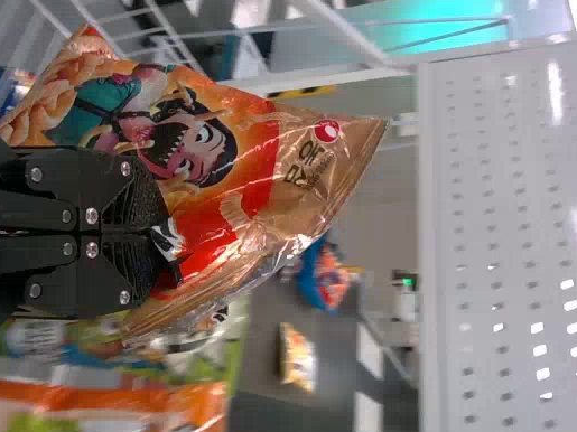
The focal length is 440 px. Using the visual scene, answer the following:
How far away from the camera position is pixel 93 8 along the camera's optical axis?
179.9cm

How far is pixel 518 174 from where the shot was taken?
1.144ft

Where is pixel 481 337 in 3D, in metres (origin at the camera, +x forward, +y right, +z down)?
(0.303, 0.137, 0.087)

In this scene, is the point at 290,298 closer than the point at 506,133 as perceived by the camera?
No

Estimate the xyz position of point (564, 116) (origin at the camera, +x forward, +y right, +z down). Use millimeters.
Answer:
(358, 232, -84)

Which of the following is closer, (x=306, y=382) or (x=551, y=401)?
(x=551, y=401)

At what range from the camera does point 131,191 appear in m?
0.161

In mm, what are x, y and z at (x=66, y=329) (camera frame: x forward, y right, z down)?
(349, -172, 89)

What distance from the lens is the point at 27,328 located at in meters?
0.347

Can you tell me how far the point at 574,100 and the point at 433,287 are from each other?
0.673ft

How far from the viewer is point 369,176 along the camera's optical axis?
5.989 feet

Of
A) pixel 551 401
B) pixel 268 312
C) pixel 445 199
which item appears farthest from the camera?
pixel 268 312

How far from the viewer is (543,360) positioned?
0.922ft

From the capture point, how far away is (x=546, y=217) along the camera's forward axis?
32.4 cm

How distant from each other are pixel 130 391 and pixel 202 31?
2.556 meters

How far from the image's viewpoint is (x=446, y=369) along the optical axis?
0.304m

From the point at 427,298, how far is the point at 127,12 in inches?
81.25

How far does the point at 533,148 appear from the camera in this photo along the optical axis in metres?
0.355

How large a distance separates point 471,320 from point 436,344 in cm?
3.1

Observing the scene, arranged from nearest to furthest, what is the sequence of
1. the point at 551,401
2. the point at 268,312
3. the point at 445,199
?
the point at 551,401, the point at 445,199, the point at 268,312

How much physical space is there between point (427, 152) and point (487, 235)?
9.6cm

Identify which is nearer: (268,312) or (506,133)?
(506,133)

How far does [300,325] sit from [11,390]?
4.406ft
